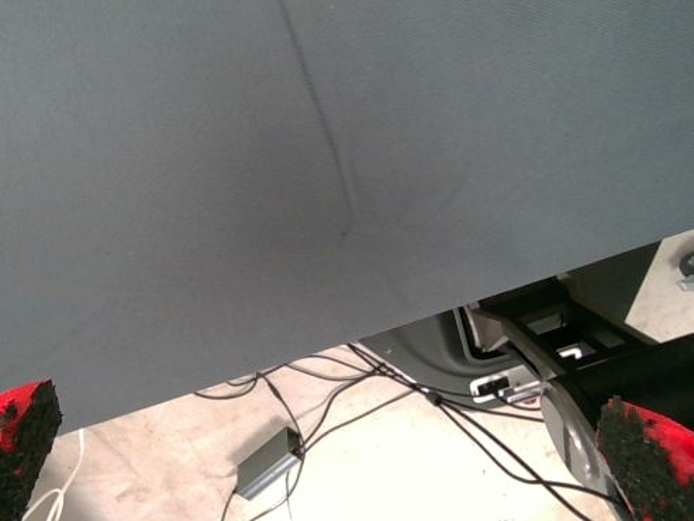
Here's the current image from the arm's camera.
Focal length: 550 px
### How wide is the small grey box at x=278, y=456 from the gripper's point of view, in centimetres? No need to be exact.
About 10cm.

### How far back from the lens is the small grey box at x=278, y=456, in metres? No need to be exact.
It's 1.50m away.

